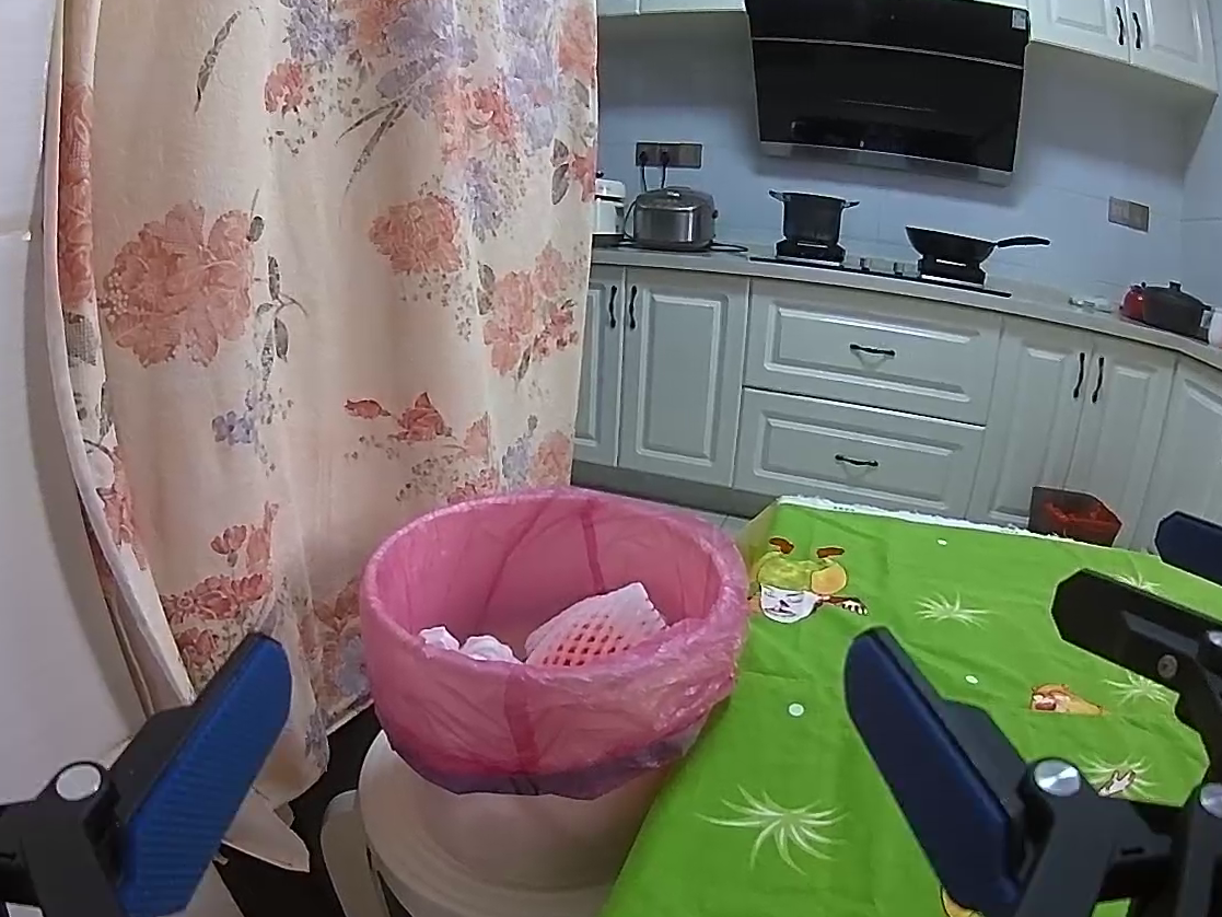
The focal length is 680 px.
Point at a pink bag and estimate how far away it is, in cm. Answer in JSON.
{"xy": [476, 567], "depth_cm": 52.9}
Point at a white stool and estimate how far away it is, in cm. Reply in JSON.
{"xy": [513, 878], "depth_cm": 39.9}
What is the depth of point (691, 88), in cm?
221.7
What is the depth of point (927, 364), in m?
1.68
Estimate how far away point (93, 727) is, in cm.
30.3
